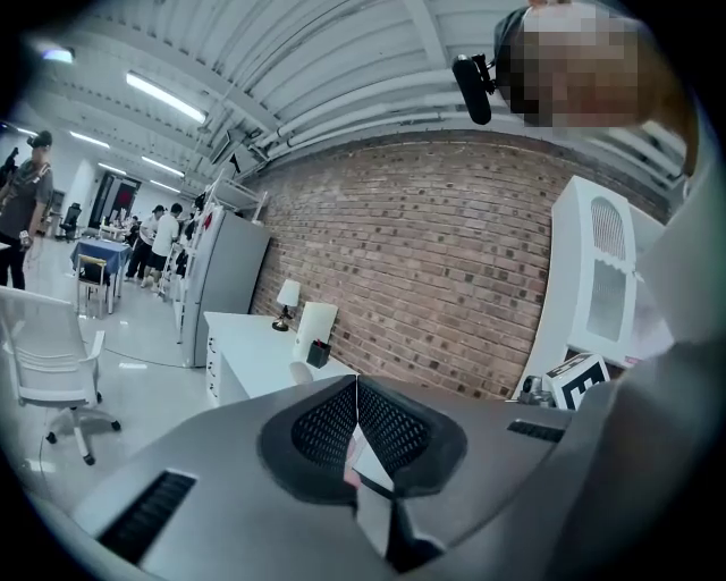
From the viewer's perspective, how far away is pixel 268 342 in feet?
3.157

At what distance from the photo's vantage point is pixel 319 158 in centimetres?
158.7

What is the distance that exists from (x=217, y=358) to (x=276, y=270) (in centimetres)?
97.0

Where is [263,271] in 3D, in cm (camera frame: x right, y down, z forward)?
(-107.6, -20.2, 170.5)

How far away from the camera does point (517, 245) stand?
2.271ft

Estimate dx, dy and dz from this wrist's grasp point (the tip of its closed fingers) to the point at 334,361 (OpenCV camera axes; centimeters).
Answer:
(-19.0, 40.1, 92.5)

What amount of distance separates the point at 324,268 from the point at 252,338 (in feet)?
2.286

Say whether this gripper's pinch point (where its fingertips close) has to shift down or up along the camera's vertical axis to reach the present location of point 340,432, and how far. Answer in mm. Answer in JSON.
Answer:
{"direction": "down", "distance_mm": 33}

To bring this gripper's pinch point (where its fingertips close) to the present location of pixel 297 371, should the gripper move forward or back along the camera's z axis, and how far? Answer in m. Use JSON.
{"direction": "forward", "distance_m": 0.606}

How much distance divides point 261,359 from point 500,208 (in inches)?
59.75

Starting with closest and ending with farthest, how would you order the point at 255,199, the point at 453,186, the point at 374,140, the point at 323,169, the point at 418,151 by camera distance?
1. the point at 453,186
2. the point at 418,151
3. the point at 374,140
4. the point at 323,169
5. the point at 255,199

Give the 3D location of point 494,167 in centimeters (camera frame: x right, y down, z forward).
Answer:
(82.2, -77.1, 77.3)

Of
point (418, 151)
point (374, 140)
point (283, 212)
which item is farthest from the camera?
point (283, 212)

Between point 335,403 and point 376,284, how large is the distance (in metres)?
0.971

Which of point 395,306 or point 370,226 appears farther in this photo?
point 370,226

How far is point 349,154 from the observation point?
136.2 centimetres

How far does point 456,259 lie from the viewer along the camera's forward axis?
2.762 ft

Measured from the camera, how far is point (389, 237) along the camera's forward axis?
1045mm

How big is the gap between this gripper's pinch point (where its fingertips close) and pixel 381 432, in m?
0.041

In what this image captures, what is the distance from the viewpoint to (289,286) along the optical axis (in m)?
1.217

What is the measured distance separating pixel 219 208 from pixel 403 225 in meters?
1.535

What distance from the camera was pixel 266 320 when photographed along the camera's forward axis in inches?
51.48

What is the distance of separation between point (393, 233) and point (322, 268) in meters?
0.583

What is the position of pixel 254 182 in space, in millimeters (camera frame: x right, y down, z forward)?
(-1910, -1919, 2432)

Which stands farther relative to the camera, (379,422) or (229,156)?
(229,156)

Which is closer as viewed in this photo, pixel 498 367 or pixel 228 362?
pixel 228 362

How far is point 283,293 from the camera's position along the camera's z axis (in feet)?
3.953
